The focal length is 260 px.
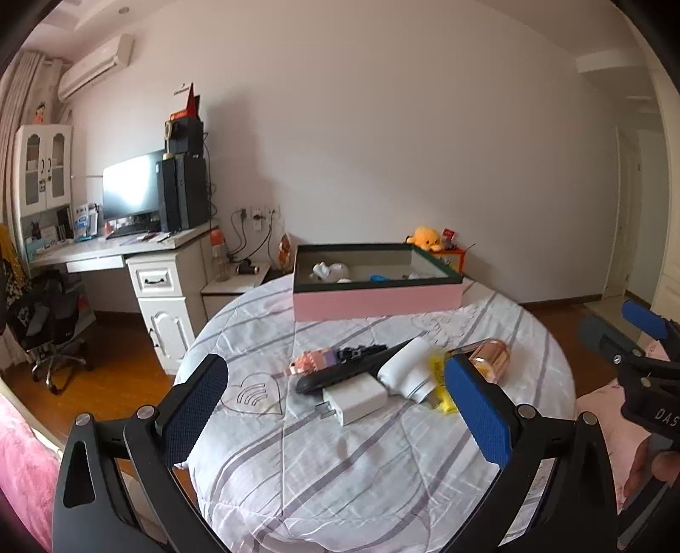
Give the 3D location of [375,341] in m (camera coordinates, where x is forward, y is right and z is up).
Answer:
(0.339, 0.055, -0.082)

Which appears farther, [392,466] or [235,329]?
[235,329]

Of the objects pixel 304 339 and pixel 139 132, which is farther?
pixel 139 132

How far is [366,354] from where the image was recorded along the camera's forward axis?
0.261 metres

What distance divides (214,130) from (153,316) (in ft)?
3.530

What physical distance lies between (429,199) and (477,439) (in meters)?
1.576

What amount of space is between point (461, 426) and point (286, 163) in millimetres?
1438

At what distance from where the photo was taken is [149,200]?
3.900ft

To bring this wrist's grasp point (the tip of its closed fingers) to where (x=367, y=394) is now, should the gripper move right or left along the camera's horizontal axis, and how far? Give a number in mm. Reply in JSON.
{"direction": "right", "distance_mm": 32}

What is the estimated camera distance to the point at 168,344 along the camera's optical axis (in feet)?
3.575

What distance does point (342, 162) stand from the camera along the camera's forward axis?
4.452 feet

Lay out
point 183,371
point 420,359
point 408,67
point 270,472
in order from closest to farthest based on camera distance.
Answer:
point 270,472, point 420,359, point 183,371, point 408,67

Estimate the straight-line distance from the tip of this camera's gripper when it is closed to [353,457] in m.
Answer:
0.118

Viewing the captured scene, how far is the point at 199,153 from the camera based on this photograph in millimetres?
1152

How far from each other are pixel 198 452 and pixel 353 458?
14.3cm

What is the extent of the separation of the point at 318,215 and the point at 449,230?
2.648 feet

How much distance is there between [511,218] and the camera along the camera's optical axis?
4.958ft

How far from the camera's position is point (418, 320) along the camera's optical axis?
1.266ft

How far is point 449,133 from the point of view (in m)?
1.318

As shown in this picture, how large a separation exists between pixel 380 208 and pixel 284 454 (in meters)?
1.428

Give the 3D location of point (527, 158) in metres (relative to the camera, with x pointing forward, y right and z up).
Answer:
(1.365, 1.418, 0.884)

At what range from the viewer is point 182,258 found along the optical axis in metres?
0.988

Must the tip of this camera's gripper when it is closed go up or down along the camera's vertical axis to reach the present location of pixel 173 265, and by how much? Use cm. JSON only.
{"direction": "up", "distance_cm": 9.5}

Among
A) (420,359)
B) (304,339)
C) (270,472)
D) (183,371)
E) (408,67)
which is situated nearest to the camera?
(270,472)

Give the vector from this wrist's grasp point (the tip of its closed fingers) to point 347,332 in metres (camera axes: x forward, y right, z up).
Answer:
(0.228, 0.020, -0.039)

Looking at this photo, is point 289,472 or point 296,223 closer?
point 289,472

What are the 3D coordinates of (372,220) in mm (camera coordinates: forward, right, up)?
(1480, 226, 339)
